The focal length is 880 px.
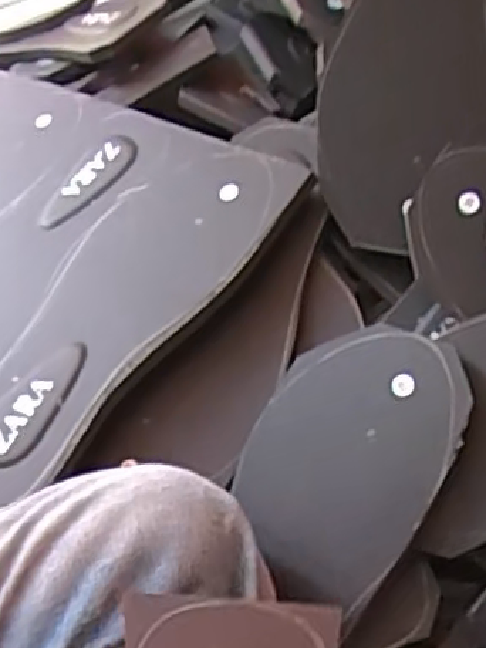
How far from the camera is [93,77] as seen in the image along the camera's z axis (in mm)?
619

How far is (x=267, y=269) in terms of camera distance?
493 mm

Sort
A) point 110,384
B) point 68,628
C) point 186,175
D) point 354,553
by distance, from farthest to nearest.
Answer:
point 186,175 > point 110,384 > point 354,553 > point 68,628

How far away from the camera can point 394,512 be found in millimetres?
420

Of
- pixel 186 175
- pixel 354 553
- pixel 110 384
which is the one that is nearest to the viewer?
pixel 354 553

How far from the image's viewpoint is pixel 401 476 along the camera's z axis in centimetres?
42.5

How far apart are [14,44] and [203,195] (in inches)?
9.95

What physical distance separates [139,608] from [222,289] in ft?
0.642

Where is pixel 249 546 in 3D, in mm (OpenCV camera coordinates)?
(3, 96, 383)

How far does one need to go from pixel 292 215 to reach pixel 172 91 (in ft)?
0.493

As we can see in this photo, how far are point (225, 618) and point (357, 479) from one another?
0.417ft

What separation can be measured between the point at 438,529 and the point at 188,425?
14.9 cm

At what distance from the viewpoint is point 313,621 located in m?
0.334

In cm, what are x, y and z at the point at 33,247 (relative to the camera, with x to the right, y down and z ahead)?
(-12.9, -4.7, 54.1)

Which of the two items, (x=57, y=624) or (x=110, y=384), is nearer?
(x=57, y=624)

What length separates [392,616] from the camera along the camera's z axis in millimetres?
430

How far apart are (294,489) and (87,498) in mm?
116

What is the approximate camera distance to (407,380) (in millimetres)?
437

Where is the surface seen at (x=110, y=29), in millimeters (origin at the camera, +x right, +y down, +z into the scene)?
(-93, -205, 611)

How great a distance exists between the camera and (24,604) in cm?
34.5

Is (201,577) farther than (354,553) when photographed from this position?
No

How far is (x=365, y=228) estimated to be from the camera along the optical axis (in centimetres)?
50.4

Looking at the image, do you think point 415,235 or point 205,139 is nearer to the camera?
point 415,235
